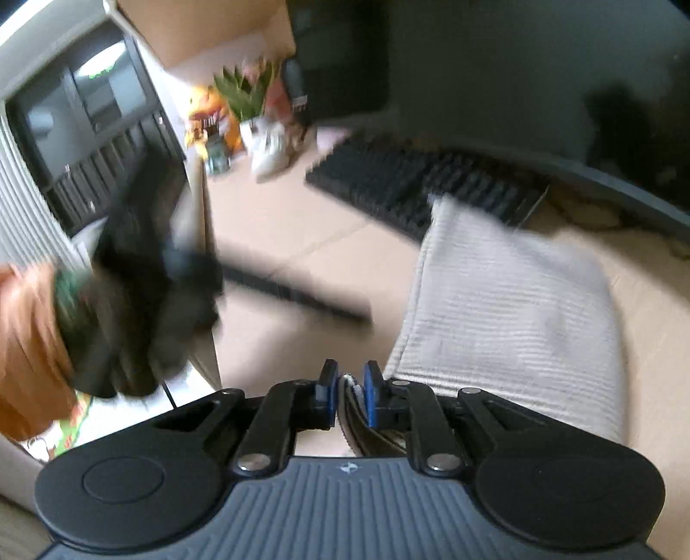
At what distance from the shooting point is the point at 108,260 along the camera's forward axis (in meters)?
0.16

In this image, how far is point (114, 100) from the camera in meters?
1.82

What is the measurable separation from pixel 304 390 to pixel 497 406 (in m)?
0.06

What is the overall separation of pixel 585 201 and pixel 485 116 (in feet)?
0.61

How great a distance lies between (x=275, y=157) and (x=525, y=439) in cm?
82.8

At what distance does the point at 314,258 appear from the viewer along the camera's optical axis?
0.40 meters

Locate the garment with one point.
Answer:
(509,302)

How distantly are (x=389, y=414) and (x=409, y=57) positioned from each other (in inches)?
14.25

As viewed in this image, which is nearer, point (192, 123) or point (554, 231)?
point (554, 231)

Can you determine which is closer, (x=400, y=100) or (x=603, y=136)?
(x=603, y=136)

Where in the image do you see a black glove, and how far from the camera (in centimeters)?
[142, 302], 17.5 centimeters

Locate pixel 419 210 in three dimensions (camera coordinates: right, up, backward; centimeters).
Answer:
(7.6, 9.4, -34.2)

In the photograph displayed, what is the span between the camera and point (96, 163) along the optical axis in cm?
198.9

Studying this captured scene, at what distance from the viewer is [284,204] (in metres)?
0.57

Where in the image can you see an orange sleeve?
(26, 345)

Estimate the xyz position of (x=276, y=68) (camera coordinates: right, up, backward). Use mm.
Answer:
(-288, 880, -1005)

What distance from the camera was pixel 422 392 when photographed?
0.308 ft

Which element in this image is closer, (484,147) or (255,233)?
(484,147)

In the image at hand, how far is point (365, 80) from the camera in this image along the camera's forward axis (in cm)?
38.4

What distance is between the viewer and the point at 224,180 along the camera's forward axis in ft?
2.96
